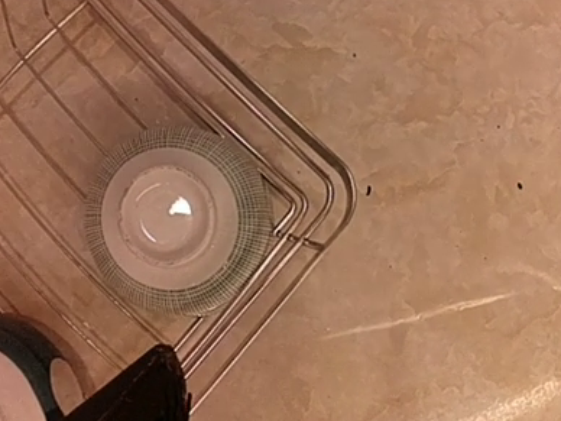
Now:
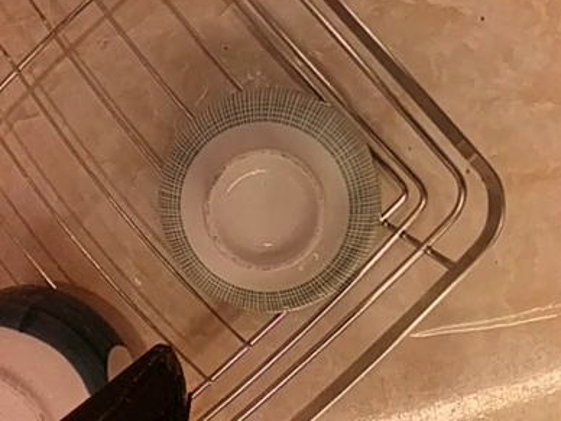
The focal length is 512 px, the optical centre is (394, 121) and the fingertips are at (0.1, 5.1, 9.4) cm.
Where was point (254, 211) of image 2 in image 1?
[158, 216]
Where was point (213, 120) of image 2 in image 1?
[124, 151]
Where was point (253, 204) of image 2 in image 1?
[157, 210]
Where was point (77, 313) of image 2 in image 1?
[22, 329]
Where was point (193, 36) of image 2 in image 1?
[109, 91]
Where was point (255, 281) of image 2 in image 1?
[164, 278]
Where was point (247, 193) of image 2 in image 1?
[151, 201]
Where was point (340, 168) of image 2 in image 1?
[227, 180]
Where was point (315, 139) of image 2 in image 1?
[206, 158]
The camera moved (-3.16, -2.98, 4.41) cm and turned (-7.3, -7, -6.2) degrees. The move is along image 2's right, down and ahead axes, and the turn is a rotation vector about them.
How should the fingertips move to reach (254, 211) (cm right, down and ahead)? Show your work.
Same point in image 1: (158, 216)
Lens distortion: noticeable, but triangulation still works here
With the camera's turn undone = (158, 216) rotated by (7.3, 7, 6.2) degrees = (228, 126)
Parallax in y = 126 - 211 = -85 px
Pixels from centre = 126 - 121 = 5 px
Depth = (focal length * move down - pixels from centre * move ahead) / parallax = (512 * (-2.98) - 5 * 4.41) / (-85) = (-1525.76 - 22.05) / (-85) = -1547.81 / (-85) = 18.2 cm
Right of the camera ≈ -5.2 cm
Down from the camera ≈ 3.3 cm
Offset = (right, down, depth) - fingertips = (-5.2, 3.3, 18.2) - (0.1, 5.1, 9.4) = (-5.3, -1.8, 8.8) cm
Between the fingers? no
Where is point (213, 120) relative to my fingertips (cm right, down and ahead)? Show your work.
Same point in image 1: (124, 151)
Lens distortion: noticeable, but triangulation still works here
With the camera's turn undone = (124, 151) rotated by (7.3, 7, 6.2) degrees = (200, 61)
Parallax in y = 61 - 120 = -59 px
Pixels from centre = 61 - 121 = -60 px
Depth = (focal length * move down - pixels from centre * move ahead) / parallax = (512 * (-2.98) - (-60) * 4.41) / (-59) = (-1525.76 - (-264.6)) / (-59) = -1261.16 / (-59) = 21.4 cm
Right of the camera ≈ -7.9 cm
Down from the camera ≈ 0.0 cm
Offset = (right, down, depth) - fingertips = (-7.9, 0.0, 21.4) - (0.1, 5.1, 9.4) = (-8.0, -5.1, 12.0) cm
Between the fingers? no
